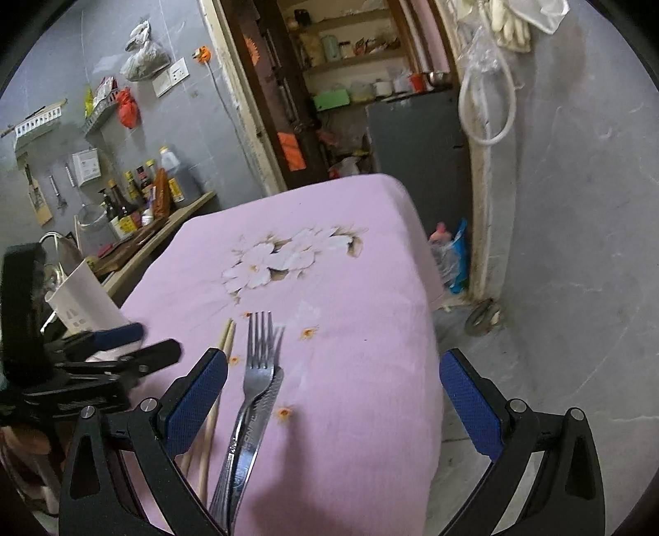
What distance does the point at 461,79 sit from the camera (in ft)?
1.668

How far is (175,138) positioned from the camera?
2.336 feet

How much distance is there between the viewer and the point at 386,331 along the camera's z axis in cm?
17.4

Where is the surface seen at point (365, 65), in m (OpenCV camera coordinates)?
(0.262, -1.638, 1.431)

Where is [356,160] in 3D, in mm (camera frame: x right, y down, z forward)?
(176, -818, 1625)

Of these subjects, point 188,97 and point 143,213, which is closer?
point 188,97

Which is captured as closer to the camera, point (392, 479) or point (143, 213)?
point (392, 479)

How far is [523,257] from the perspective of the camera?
0.678 meters

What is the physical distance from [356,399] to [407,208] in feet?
1.036

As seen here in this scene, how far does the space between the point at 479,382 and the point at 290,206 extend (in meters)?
0.401

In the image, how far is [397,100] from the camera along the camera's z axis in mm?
849

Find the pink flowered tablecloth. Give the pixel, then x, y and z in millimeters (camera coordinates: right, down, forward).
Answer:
(350,289), at (17, 9, 219)

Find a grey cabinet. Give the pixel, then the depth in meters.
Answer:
[412, 165], 1.030 meters

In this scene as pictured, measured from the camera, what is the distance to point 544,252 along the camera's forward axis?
529 mm

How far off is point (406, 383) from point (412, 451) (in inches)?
1.73

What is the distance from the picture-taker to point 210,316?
24.7 cm

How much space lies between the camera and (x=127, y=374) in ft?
0.342

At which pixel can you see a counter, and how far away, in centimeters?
(165,231), 62.2 centimeters

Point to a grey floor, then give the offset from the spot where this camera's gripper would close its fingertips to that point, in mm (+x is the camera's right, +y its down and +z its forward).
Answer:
[491, 364], offset (605, 290, 652)

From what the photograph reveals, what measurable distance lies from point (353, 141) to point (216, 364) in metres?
1.985

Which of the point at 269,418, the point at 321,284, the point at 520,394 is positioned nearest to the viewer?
the point at 269,418
